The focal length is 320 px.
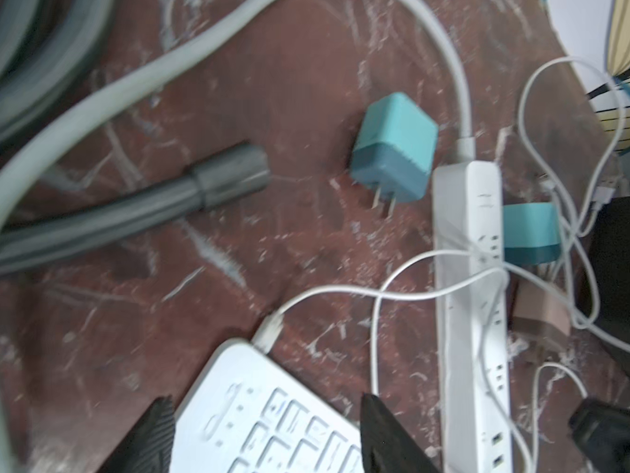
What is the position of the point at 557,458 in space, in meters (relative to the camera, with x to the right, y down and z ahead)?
(0.227, 0.198, 0.348)

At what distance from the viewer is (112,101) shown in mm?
83

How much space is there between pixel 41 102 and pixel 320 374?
6.68 inches

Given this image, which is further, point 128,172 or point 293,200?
point 293,200

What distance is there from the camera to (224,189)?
12.5 centimetres

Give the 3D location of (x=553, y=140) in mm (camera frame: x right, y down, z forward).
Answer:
(232, -90, 355)

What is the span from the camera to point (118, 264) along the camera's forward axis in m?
0.118

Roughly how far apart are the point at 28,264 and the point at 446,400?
0.256m

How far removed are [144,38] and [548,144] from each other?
1.225ft

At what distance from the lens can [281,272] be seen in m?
0.165

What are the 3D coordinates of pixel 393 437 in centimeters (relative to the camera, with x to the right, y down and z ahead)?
(1.8, 4.4, 7.9)

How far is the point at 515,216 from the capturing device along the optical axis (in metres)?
0.279

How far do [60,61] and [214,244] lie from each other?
86 millimetres

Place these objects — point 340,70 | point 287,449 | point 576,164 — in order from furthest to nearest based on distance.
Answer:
point 576,164 → point 340,70 → point 287,449

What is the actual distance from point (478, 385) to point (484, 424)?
24 millimetres

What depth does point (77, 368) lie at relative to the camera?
0.360 ft

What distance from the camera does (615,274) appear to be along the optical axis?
0.368 metres

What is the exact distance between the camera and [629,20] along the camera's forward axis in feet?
1.224

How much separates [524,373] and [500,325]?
0.350 ft

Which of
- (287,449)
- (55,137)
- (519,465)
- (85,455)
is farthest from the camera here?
(519,465)

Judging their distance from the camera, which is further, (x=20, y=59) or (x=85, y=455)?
(x=85, y=455)

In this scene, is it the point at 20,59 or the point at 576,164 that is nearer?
the point at 20,59

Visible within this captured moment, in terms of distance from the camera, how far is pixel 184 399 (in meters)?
0.134
